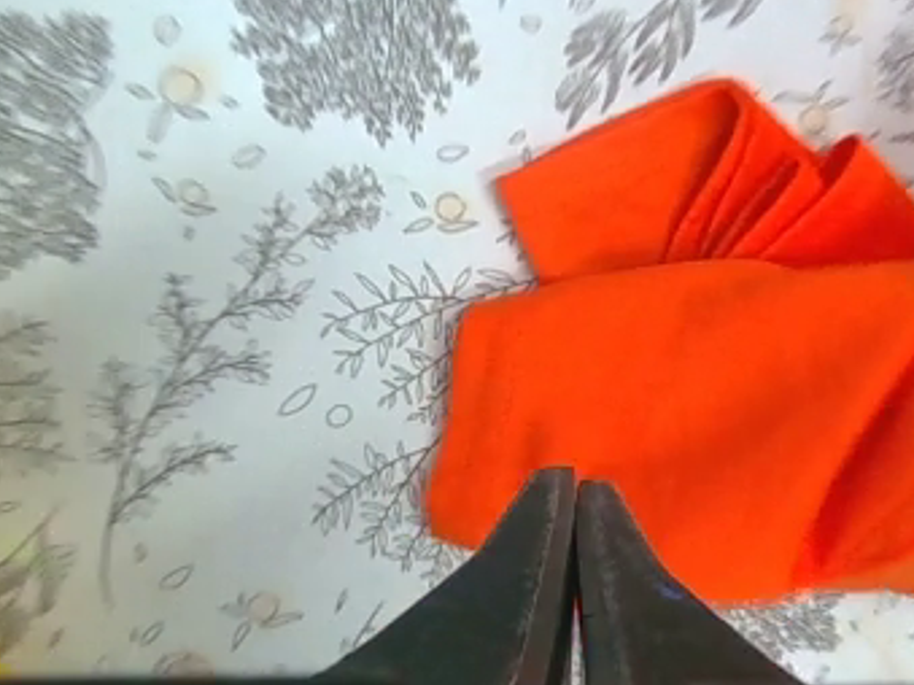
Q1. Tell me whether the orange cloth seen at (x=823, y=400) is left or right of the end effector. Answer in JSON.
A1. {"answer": "right"}

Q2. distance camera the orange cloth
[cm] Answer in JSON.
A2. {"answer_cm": 27.8}

